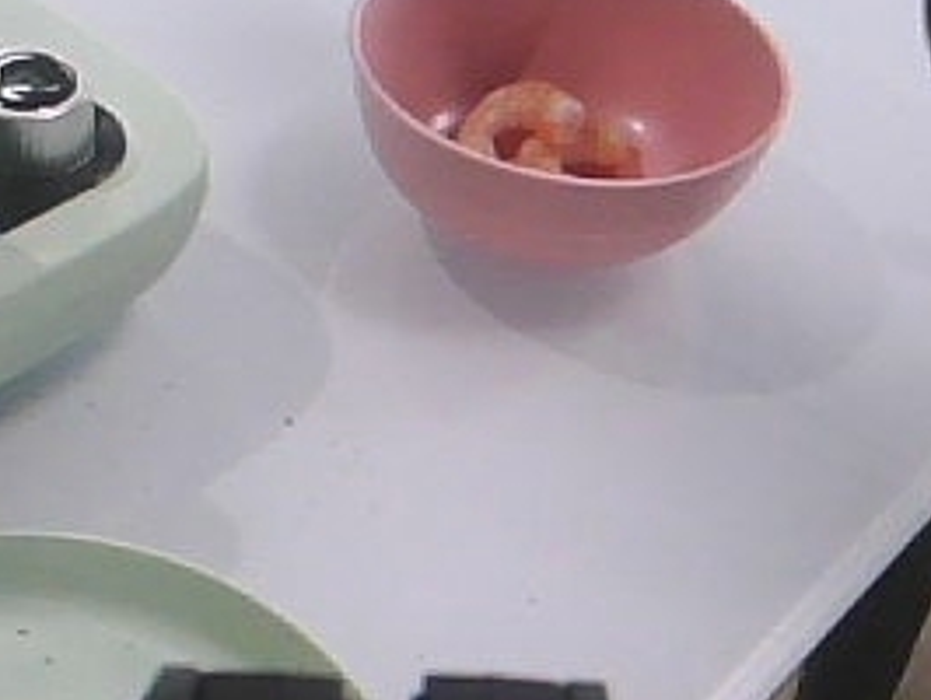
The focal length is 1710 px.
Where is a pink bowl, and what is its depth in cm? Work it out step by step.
Pixel: (649, 47)
Edge pixels: (358, 101), (785, 101)
Apparent size = 785 - 358 = 427 px
Physical size ~ 13.4 cm
Distance = focal length * physical size / apparent size = 1710 * 13.4 / 427 = 53.7 cm
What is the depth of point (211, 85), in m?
0.590
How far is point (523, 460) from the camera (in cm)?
47.9
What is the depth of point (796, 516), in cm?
47.6
